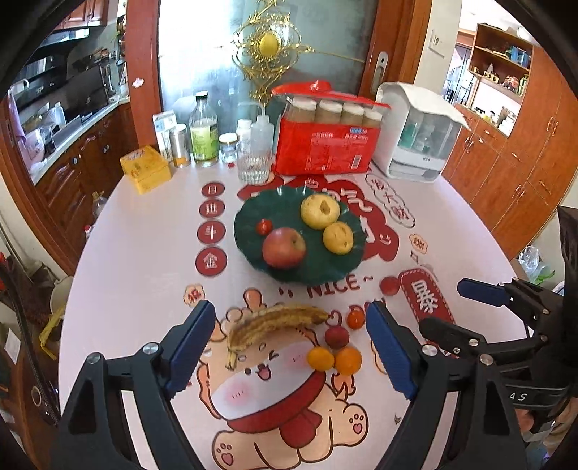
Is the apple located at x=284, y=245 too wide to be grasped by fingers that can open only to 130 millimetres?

no

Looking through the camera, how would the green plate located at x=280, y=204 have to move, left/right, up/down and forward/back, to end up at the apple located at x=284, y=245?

right by 10 millimetres, then down by 83 millimetres, then back by 127 millimetres

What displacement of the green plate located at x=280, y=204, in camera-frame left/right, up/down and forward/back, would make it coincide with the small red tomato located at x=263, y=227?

left by 26 millimetres, then down by 51 millimetres, then back by 61 millimetres

